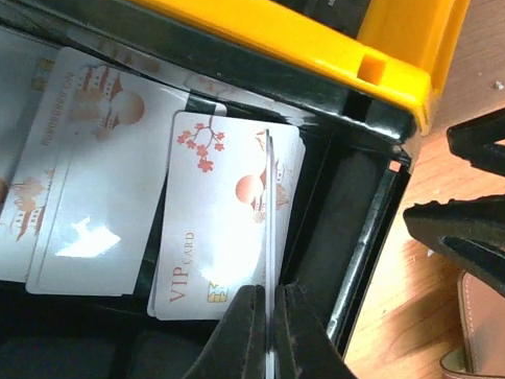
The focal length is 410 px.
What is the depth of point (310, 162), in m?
0.184
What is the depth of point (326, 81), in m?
0.100
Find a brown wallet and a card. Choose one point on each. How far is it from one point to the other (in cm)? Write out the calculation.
Brown wallet: at (498, 373), depth ≈ 19.6 cm
Card: at (213, 253), depth ≈ 17.3 cm
Offset across the image ≈ 15.0 cm
Depth offset = 19.6 - 17.3 = 2.3 cm
Distance = √(offset across the image² + depth offset²) = √(15.0² + 2.3²) = 15.2 cm
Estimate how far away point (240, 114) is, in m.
0.170
